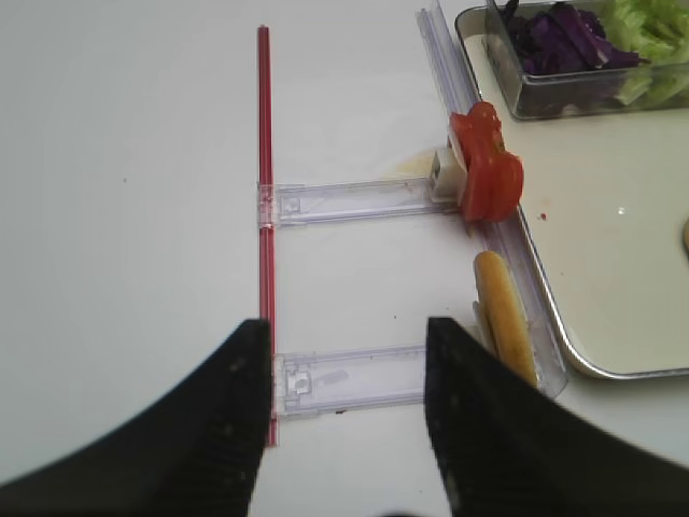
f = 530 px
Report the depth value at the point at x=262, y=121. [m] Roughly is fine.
Approx. 0.46 m.

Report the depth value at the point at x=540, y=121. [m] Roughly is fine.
Approx. 0.46 m.

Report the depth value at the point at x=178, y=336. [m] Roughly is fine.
Approx. 0.35 m.

